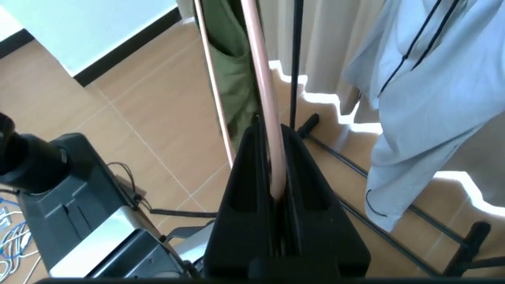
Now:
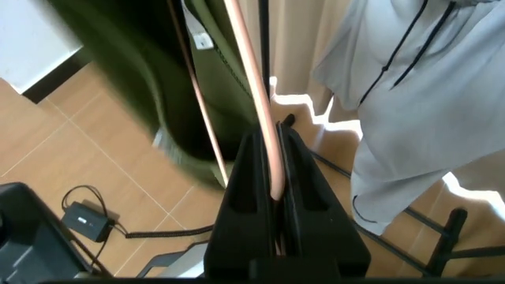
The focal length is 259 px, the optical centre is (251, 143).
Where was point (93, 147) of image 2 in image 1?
[129, 129]
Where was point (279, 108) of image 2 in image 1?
[306, 105]
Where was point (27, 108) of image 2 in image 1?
[75, 90]
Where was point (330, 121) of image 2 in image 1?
[355, 121]
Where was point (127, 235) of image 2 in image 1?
[151, 211]
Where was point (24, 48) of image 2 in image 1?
[80, 36]
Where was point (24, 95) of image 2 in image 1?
[74, 78]
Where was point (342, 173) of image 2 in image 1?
[360, 173]
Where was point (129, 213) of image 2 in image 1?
[155, 191]
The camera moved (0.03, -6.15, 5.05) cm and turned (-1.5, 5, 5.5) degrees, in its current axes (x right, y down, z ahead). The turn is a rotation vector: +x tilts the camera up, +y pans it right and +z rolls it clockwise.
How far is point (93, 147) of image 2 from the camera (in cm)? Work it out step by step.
Same point in image 1: (129, 129)
Lens distortion: small
Without the rotation = (129, 129) rotated by (1.5, -5, -5.5) degrees = (99, 135)
Parallax in y = 135 − 147 = -12 px
Pixels from centre = 135 − 143 = -8 px
Depth = (focal length × move down − pixels from centre × move ahead) / parallax = (259 × (-6.15) − (-8) × 5.05) / (-12) = (-1592.85 − (-40.4)) / (-12) = -1552.45 / (-12) = 129.4 cm
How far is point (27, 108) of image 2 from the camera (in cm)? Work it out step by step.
Same point in image 1: (75, 90)
Lens distortion: small
Without the rotation = (75, 90) rotated by (1.5, -5, -5.5) degrees = (34, 99)
Parallax in y = 99 − 108 = -9 px, too small to triangulate
Estimated depth ≈ 144.4 cm
